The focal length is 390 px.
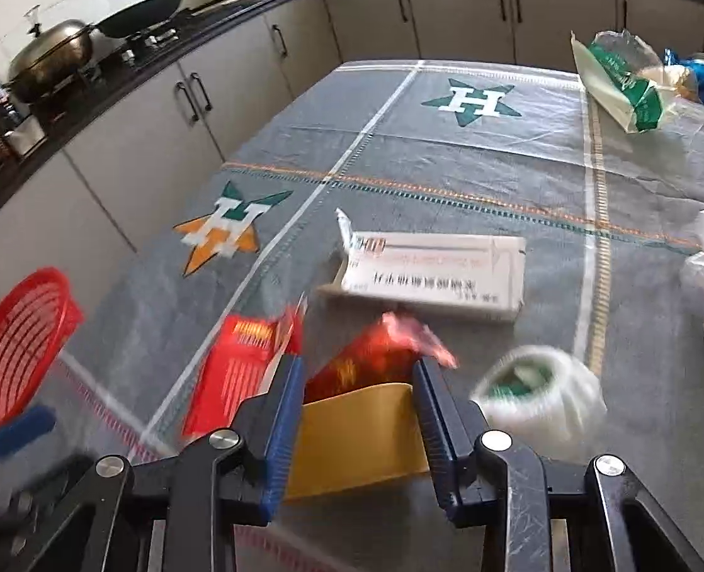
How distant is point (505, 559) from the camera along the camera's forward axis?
4.6 cm

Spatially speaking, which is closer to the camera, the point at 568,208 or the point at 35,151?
the point at 568,208

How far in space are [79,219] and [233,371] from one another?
31.81 inches

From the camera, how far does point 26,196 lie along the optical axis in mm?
588

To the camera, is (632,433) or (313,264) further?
(313,264)

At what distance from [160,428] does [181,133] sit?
0.95 metres

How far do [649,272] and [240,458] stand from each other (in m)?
0.24

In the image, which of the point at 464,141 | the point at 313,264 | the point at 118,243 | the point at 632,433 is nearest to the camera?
the point at 632,433

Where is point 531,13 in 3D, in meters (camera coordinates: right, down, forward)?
(0.592, -0.887, 0.931)

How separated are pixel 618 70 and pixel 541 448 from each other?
1.253ft

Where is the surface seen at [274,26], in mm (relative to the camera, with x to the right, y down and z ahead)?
(-264, -872, 1072)

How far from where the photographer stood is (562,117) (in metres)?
0.31

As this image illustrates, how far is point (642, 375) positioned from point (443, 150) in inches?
9.18

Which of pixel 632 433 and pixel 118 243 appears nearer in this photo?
pixel 632 433

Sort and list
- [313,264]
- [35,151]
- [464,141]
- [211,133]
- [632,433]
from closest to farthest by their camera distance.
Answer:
[632,433] < [313,264] < [464,141] < [35,151] < [211,133]

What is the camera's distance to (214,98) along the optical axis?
38.43 inches

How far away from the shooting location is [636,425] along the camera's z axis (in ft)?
0.46

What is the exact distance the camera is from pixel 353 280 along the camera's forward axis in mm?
216

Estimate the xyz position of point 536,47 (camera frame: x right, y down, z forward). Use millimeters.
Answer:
(630, -801, 1014)

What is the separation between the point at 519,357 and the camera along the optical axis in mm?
155

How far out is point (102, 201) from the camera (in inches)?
30.32

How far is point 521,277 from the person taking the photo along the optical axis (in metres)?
0.19

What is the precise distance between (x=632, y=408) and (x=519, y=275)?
95mm
